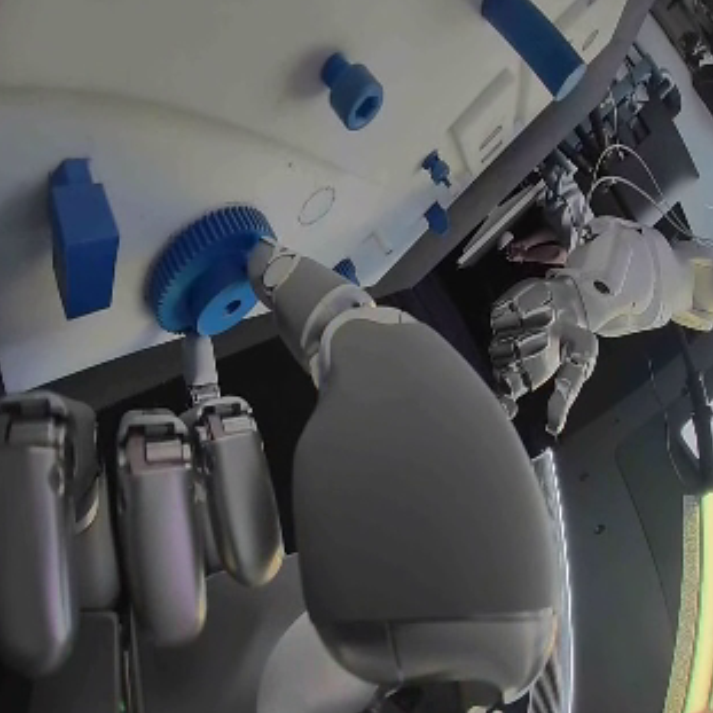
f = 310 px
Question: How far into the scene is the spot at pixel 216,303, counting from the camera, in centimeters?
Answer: Close to 11.5 cm.

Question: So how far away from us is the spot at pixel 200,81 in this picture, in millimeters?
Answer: The camera is 52 mm from the spot at pixel 200,81.

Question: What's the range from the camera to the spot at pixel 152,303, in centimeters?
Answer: It's roughly 10.5 cm from the lens.

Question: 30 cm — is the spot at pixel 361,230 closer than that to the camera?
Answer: yes

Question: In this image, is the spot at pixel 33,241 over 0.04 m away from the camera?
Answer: yes

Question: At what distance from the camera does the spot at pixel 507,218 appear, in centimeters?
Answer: Its depth is about 154.6 cm.

